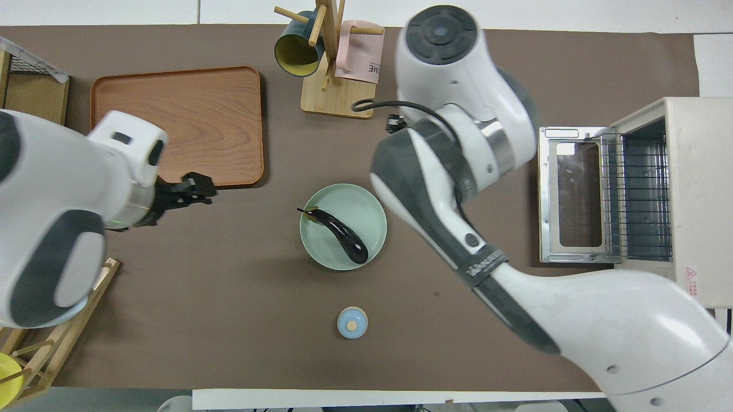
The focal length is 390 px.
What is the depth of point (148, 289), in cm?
83.6
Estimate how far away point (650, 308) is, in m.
0.312
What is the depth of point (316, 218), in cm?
82.1
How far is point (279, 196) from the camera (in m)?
0.853
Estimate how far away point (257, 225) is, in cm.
84.7
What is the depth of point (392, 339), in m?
0.831
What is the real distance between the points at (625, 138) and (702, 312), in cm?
63.9
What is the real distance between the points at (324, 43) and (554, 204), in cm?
56.7
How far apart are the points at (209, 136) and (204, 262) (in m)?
0.275
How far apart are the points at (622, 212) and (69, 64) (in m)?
1.256
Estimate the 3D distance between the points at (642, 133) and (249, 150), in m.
0.828
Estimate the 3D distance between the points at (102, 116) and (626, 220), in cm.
115.7
